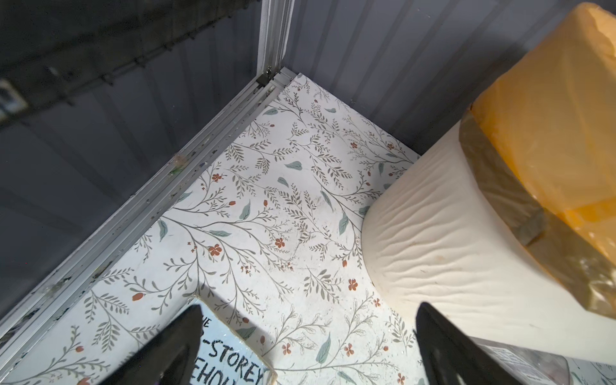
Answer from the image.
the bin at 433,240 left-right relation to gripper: right
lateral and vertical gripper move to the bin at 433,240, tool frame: right by 126 mm, then down by 51 mm
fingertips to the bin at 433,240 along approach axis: 111 mm
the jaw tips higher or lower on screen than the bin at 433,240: lower
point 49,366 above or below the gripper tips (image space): below
